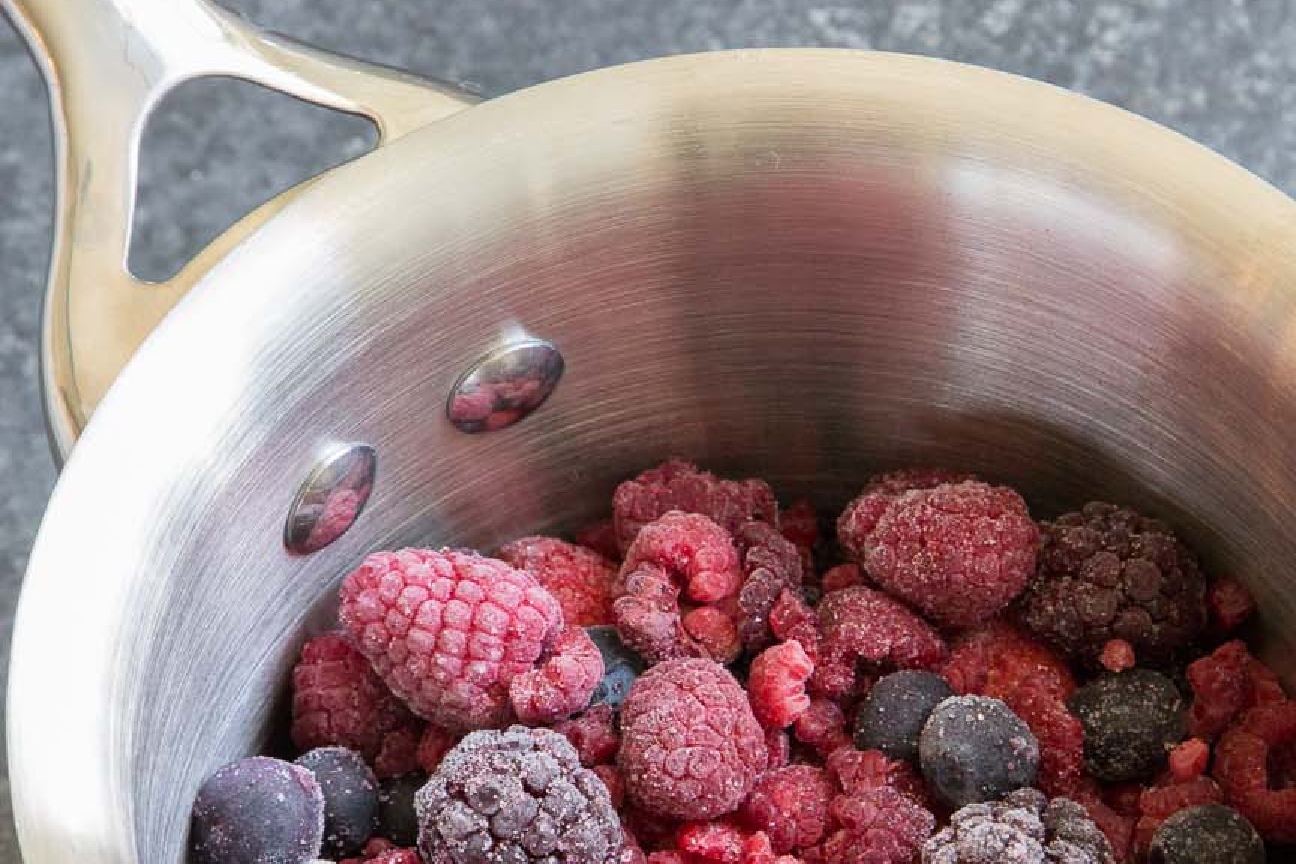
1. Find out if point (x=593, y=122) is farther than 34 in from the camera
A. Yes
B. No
B.
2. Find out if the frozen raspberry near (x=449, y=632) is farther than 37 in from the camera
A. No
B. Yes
A.
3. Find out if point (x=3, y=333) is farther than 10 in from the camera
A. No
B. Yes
B.
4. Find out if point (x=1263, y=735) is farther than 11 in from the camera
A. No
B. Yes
B.
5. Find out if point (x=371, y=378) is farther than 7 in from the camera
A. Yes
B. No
A.
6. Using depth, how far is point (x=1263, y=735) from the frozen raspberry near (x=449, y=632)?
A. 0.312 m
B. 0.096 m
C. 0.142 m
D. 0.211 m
B.
